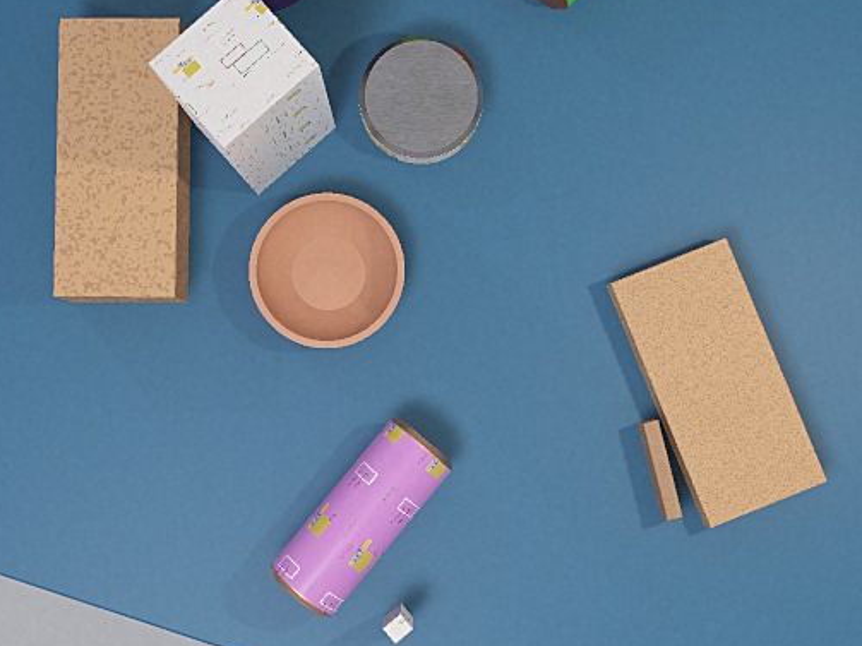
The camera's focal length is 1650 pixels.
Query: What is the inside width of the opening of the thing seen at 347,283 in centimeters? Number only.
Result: 9.6
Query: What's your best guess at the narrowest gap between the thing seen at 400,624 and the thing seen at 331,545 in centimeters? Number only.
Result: 2.9
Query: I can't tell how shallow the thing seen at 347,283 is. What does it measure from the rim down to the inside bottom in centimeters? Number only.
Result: 2.7
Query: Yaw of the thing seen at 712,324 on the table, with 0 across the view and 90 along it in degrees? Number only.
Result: 68
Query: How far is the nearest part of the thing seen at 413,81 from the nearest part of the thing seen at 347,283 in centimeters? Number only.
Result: 4.0
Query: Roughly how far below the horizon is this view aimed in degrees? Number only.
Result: 87
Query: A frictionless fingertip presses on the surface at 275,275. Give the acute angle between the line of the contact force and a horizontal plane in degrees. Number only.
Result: 47
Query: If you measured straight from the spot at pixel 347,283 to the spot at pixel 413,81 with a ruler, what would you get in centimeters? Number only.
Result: 14.7
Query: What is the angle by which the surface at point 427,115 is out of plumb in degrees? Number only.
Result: 90
